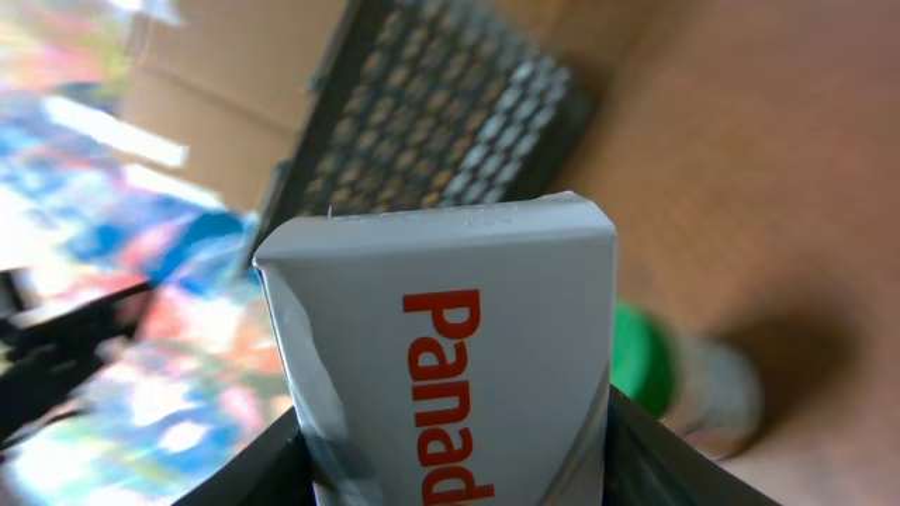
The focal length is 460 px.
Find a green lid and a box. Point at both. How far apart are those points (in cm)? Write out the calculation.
Green lid: at (641, 357), depth ≈ 21.0 cm
Box: at (442, 304), depth ≈ 6.7 cm
Offset in the image plane ≈ 10.0 cm
Depth offset = 21.0 − 6.7 = 14.3 cm
Straight-line distance = √(offset in the image plane² + depth offset²) = √(10.0² + 14.3²) = 17.4 cm
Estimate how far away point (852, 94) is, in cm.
25.0
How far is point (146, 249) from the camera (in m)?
0.980
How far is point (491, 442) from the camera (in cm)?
7.5
